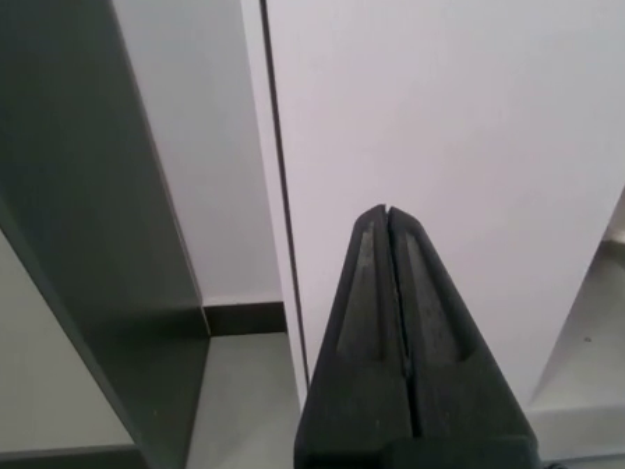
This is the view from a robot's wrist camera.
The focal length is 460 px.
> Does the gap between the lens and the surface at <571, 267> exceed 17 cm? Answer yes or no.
Yes.
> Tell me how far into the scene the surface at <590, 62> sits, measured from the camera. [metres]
Approximately 0.255 m.
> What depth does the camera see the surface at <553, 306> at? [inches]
Approximately 15.2 in.
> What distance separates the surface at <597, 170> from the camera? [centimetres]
Approximately 30.1 cm.
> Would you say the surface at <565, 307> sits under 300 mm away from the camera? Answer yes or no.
No.
